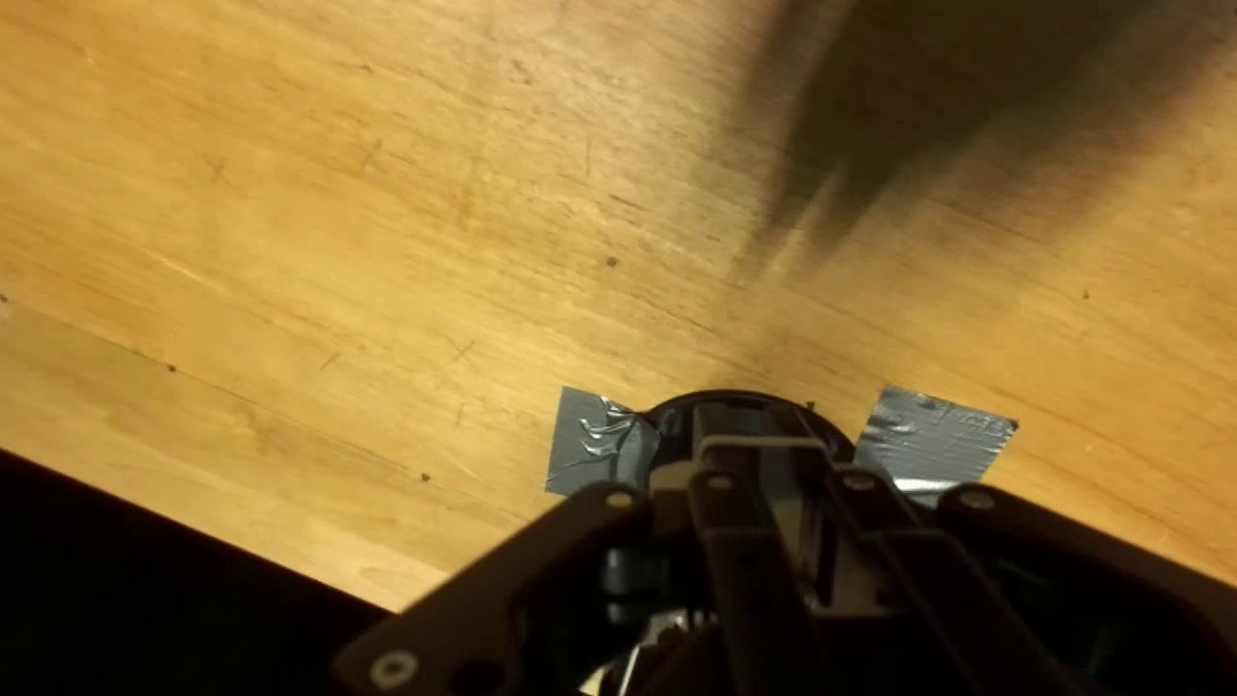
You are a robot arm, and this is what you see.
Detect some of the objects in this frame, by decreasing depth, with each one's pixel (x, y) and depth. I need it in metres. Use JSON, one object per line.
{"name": "silver duct tape piece", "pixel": [595, 438], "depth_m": 0.307}
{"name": "silver duct tape piece", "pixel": [929, 446], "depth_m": 0.271}

